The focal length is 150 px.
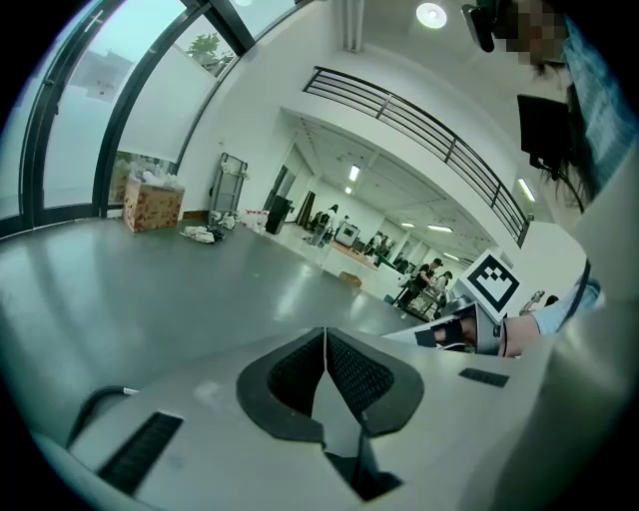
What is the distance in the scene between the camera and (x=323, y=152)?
403.0 centimetres

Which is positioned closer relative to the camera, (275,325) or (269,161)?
(275,325)

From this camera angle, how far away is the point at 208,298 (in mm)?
921

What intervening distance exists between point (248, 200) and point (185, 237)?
1769 mm

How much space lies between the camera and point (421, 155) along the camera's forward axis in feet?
6.460

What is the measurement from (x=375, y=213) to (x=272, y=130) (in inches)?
197.04

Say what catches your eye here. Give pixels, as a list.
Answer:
- cardboard box [153, 205]

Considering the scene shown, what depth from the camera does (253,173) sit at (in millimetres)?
2555

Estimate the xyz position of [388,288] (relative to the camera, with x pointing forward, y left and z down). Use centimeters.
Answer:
(510.6, -232.4, 121.7)

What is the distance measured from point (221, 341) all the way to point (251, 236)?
79.49 inches

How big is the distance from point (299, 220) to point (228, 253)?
509.5cm

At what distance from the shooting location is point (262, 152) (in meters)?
2.451

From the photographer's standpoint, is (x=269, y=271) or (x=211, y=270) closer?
(x=211, y=270)

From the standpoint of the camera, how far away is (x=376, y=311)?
2.142 metres

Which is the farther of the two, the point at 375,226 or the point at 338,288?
the point at 375,226

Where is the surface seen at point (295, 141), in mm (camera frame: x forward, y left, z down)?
(3232, 719, -2850)

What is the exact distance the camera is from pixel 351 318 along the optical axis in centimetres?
166.0

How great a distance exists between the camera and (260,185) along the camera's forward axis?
3.011 metres
